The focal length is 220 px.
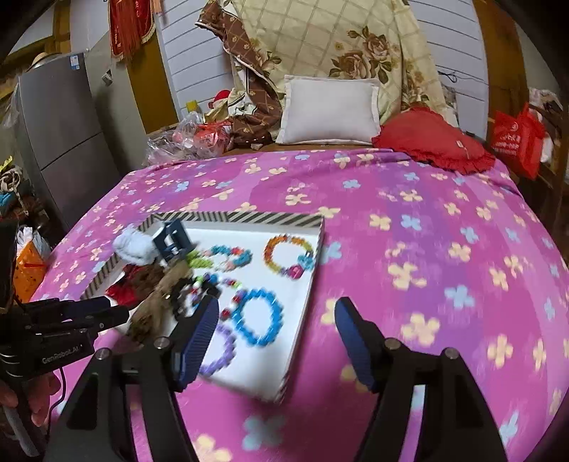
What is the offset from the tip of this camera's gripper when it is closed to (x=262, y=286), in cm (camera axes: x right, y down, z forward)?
(-1.5, 1.5, 12.3)

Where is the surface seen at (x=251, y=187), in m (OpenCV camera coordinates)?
(-0.046, -0.112, 0.428)

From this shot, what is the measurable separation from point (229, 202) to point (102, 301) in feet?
0.961

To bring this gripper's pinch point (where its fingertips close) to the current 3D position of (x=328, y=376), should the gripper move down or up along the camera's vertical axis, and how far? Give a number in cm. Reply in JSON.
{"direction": "down", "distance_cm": 8.1}

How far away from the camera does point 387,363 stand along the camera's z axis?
0.068m

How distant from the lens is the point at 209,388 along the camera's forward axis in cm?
16.7

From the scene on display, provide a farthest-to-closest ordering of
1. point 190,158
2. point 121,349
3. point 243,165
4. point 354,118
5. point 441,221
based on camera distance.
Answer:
point 190,158 > point 354,118 > point 243,165 > point 441,221 > point 121,349

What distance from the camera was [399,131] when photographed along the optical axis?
0.540 metres

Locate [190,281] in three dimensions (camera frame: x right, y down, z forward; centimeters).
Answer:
(-10.5, 4.8, 25.6)

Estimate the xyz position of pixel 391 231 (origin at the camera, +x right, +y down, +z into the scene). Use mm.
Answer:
(169, -17, 284)

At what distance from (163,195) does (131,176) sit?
0.387 m

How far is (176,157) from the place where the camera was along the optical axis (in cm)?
82.2

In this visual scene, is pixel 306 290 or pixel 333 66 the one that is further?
pixel 333 66

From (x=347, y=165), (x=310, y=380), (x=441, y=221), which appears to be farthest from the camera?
(x=347, y=165)

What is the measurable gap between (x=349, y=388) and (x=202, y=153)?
2.899 feet

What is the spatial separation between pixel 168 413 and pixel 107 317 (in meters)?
0.158

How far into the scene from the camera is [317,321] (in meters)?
0.207

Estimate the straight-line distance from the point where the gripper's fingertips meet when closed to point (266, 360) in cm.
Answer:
9.2

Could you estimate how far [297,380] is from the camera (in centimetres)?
16.4

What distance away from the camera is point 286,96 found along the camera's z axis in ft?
2.640

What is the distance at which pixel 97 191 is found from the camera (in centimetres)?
106.7

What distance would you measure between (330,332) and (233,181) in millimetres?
418

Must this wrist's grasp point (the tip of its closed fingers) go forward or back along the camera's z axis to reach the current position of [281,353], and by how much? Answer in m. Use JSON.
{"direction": "forward", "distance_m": 0.057}

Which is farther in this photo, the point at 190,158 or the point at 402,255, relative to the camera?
the point at 190,158

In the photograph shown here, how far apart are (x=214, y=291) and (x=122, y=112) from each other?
178.6cm

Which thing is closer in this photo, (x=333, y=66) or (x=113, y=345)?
(x=113, y=345)

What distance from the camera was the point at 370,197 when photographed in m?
0.359
